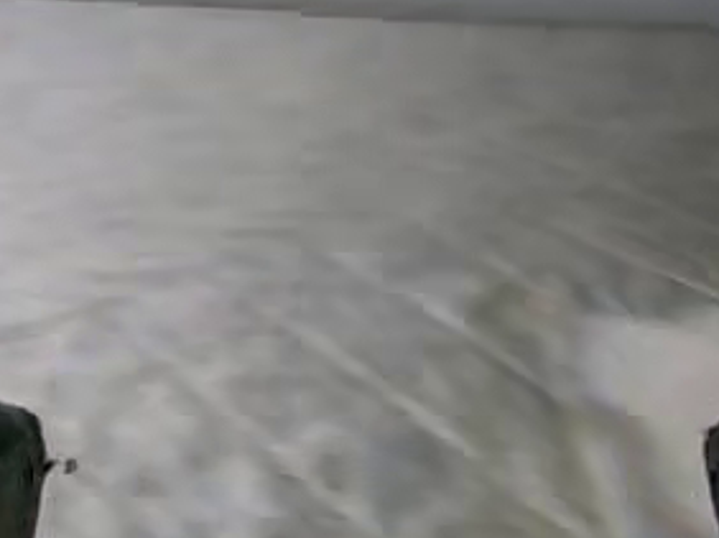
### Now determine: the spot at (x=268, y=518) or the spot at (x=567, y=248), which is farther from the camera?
Ranking the spot at (x=268, y=518) and the spot at (x=567, y=248) by depth, the farther comes out as the spot at (x=567, y=248).

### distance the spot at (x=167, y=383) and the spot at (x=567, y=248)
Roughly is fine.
Measured point to point, the spot at (x=167, y=383) and the spot at (x=567, y=248) are 35 centimeters apart.

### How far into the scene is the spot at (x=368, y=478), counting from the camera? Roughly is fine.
The depth of the spot at (x=368, y=478) is 61 centimeters.

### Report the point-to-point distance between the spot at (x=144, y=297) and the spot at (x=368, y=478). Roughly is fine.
distance from the spot at (x=144, y=297) to the spot at (x=368, y=478) is roughly 24 centimeters

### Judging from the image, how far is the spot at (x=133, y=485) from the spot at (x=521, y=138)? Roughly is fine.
The spot at (x=133, y=485) and the spot at (x=521, y=138) sit about 55 centimeters from each other.

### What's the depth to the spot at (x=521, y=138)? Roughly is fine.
The distance between the lens and the spot at (x=521, y=138) is 100 centimeters.

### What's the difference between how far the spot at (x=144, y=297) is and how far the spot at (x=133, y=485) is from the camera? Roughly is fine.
The difference in camera distance, the spot at (x=144, y=297) minus the spot at (x=133, y=485), is 17 centimeters.

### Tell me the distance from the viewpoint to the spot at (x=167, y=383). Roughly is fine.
Seen from the camera, the spot at (x=167, y=383) lies at a depth of 67 centimeters.

